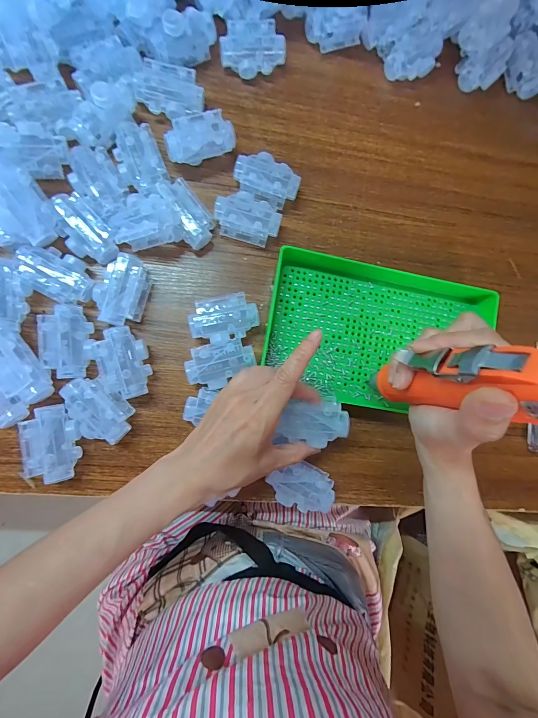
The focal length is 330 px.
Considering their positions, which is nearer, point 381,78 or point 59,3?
point 59,3

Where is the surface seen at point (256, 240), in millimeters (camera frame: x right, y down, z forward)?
(-14, -130, 363)

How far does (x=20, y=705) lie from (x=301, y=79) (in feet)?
4.89

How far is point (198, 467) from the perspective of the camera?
261 millimetres

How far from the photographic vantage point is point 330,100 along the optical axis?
0.39 m

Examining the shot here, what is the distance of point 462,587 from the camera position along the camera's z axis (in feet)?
0.86

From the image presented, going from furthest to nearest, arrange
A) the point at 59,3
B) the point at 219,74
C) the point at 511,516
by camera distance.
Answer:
the point at 511,516 → the point at 219,74 → the point at 59,3

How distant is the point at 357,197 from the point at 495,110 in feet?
0.73

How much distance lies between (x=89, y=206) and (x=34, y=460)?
243 mm

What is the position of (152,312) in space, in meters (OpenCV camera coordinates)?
(-0.123, -0.049, 0.350)

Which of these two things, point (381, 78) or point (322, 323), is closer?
point (322, 323)

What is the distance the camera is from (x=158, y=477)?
26.4 centimetres

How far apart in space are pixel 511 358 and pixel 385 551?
46.2 centimetres

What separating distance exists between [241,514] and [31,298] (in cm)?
36.2

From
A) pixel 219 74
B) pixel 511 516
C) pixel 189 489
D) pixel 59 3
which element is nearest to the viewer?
pixel 189 489

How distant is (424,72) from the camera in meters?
0.40

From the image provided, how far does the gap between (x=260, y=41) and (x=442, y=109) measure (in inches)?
9.06

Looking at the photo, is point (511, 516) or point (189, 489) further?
point (511, 516)

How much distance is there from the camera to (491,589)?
0.25 metres

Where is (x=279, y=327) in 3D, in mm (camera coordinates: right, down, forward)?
(11, -34, 354)

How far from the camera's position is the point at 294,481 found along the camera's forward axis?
1.084 feet

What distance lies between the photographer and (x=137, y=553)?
0.41 meters

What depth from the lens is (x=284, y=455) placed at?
0.29 meters
